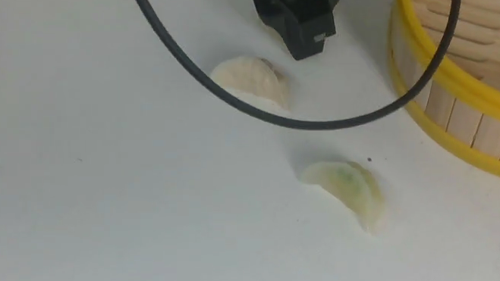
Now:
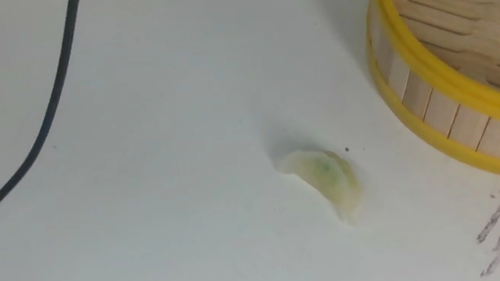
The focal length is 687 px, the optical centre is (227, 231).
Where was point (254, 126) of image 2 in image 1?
[276, 137]
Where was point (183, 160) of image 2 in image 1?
[206, 172]
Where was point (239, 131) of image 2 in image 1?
[261, 142]
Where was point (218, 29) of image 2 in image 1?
[240, 42]
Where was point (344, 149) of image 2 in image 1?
[366, 159]
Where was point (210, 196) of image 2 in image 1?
[233, 207]
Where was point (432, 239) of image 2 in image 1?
[456, 249]
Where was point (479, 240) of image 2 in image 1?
out of view
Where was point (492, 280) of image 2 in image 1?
out of view
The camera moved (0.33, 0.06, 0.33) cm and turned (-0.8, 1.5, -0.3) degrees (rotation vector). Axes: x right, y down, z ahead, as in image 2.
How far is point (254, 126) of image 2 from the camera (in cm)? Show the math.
Same point in image 1: (276, 137)
Lens distortion: small
Corrected for the turn = (276, 137) rotated by (0.8, -1.5, 0.3) degrees = (259, 128)
Shift in x = 259 - 254 = 5 px, too small to triangulate
Estimated depth ~ 47.8 cm
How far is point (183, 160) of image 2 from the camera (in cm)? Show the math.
Same point in image 1: (206, 172)
Lens distortion: small
Corrected for the turn = (206, 172) rotated by (0.8, -1.5, 0.3) degrees = (188, 162)
Shift in x = 188 - 183 = 5 px, too small to triangulate
Estimated depth ~ 47.1 cm
